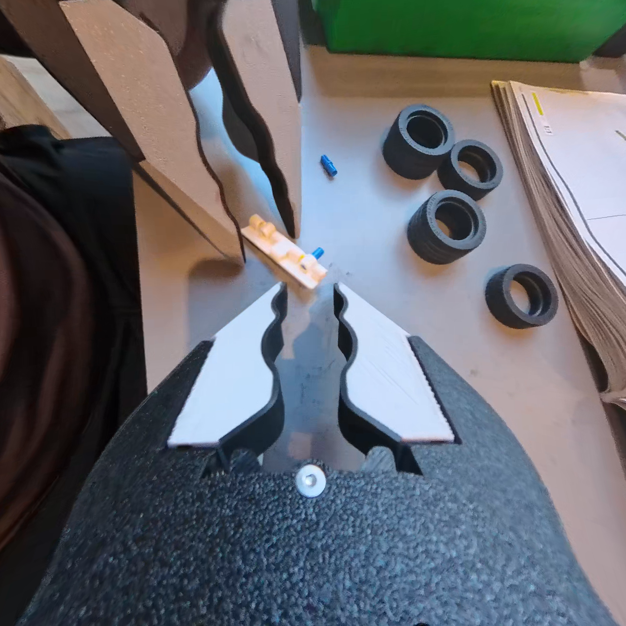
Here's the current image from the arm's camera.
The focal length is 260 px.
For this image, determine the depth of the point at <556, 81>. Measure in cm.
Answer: approx. 24.8 cm
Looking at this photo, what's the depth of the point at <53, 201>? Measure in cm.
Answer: approx. 22.4 cm
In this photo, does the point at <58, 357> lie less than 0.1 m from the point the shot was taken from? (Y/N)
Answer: N
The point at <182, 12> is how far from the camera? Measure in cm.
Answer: approx. 10.8 cm
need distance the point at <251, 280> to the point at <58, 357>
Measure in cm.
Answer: approx. 14.6 cm
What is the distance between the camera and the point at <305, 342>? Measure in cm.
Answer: approx. 15.2 cm
